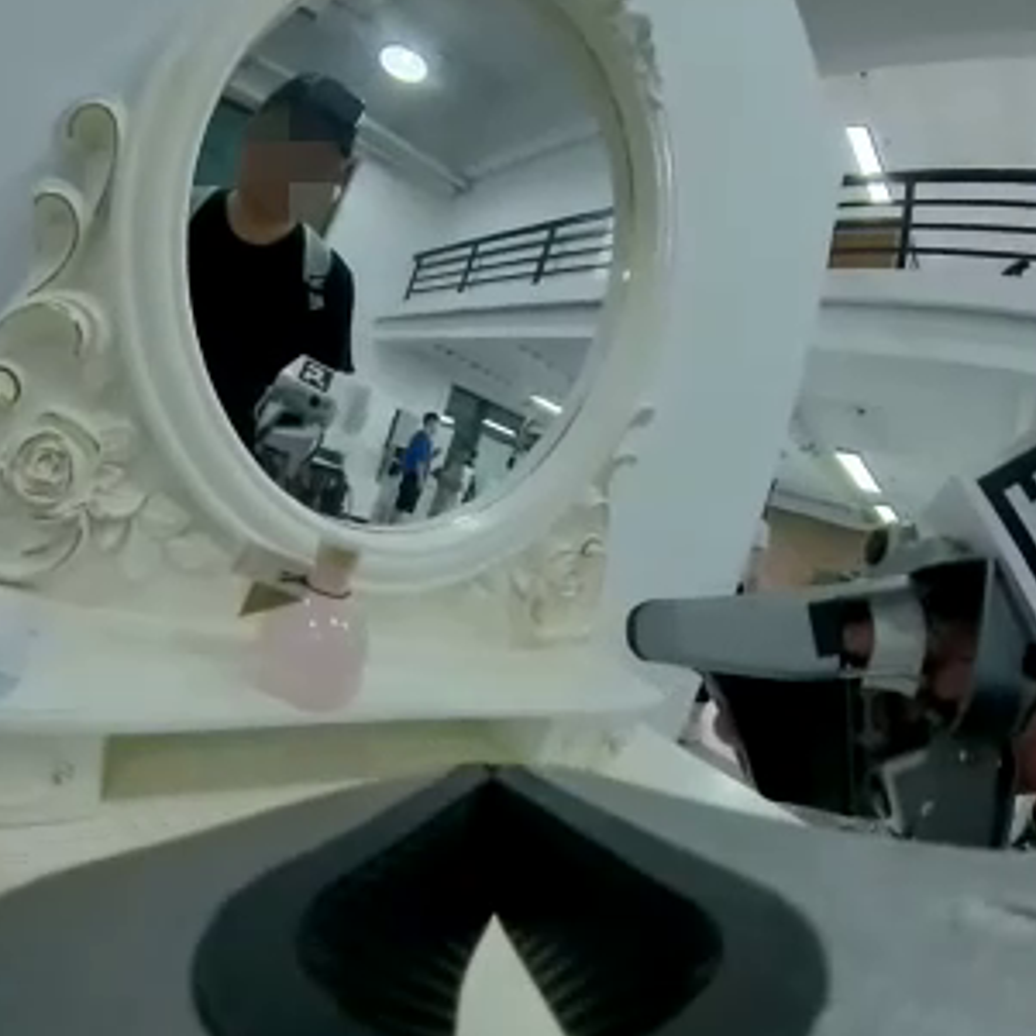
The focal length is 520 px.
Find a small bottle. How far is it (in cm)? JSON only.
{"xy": [304, 659], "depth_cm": 31.6}
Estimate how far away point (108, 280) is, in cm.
26.8
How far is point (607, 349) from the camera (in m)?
0.588
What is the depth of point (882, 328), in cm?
230.0
